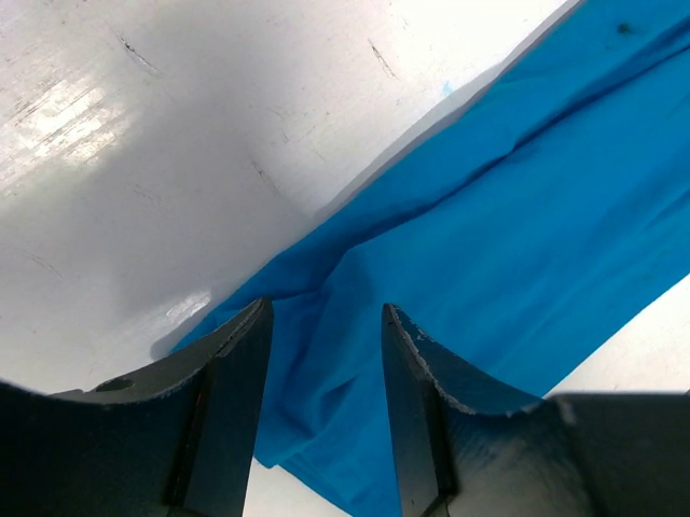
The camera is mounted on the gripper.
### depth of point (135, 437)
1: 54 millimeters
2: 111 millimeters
1

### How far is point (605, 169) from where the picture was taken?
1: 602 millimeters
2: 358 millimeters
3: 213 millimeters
3

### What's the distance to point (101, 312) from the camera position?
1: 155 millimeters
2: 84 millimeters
1

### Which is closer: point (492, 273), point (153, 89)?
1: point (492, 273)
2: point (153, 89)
2

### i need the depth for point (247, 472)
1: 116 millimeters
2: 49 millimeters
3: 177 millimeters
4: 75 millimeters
1

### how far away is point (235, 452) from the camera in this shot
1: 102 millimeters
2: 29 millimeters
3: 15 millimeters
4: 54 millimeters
1

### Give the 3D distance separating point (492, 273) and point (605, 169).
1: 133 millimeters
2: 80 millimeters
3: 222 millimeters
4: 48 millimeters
2

